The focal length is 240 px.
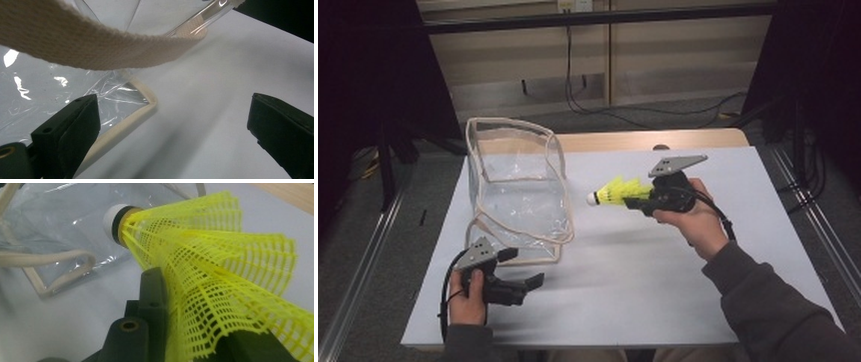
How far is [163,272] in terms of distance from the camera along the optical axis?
103 mm

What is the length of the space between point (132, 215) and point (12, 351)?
18.4 cm

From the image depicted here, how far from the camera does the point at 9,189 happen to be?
138mm

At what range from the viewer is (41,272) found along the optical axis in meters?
0.282

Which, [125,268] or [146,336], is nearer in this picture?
[146,336]

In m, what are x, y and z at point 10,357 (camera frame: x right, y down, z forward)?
(-0.140, 0.081, 0.225)

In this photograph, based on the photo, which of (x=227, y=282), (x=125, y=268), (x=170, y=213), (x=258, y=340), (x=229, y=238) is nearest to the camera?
(x=258, y=340)

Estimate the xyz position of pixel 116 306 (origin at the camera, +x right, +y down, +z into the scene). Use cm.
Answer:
(-4.3, 3.6, 25.3)

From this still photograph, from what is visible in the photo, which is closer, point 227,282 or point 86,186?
point 227,282

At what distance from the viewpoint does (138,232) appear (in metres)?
0.142

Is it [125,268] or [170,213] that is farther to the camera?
[125,268]

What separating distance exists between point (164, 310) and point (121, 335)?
0.057 feet

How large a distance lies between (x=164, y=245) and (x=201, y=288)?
0.127 feet

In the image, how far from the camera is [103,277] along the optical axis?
10.91 inches

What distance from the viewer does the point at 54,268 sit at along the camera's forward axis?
0.286 meters

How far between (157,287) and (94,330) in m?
0.170

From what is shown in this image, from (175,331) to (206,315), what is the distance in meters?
0.013

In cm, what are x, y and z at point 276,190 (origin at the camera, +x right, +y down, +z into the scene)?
(19.7, -13.5, 39.5)

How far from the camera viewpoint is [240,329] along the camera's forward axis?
0.068 meters

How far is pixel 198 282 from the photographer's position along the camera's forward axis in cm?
8.8

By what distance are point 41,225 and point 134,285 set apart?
7.01 inches

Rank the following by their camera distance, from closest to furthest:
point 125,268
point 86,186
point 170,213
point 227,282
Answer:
1. point 227,282
2. point 170,213
3. point 125,268
4. point 86,186

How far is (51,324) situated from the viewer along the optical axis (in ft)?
0.798
